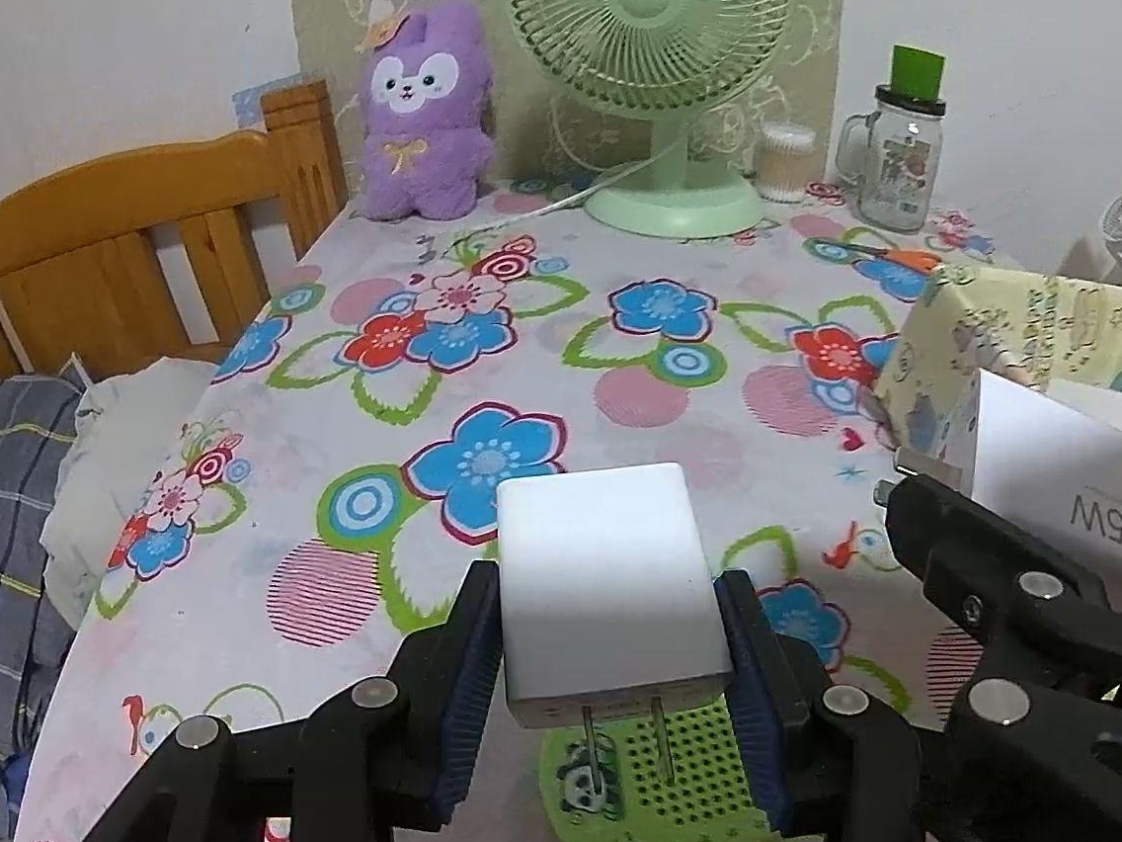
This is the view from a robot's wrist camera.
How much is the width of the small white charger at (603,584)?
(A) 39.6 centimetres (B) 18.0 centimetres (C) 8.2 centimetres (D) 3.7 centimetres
(D) 3.7 centimetres
